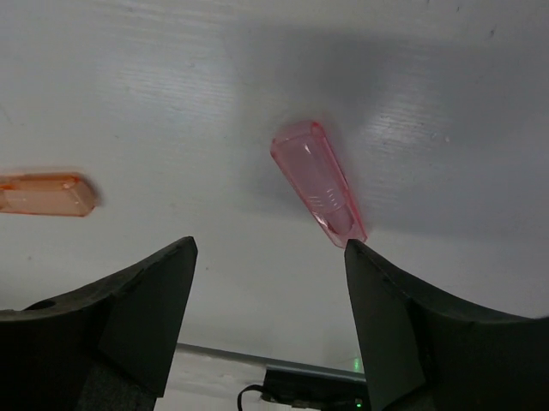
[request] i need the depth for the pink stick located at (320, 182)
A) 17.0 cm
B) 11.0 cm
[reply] A
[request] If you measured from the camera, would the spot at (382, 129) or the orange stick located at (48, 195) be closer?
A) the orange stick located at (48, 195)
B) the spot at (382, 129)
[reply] B
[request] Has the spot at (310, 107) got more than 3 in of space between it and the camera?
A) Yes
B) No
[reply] A
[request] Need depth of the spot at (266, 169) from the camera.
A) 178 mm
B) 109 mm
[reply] A
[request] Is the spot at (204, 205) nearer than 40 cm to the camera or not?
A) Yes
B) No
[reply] A
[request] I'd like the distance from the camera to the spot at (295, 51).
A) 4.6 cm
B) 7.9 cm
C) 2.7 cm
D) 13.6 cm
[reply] D
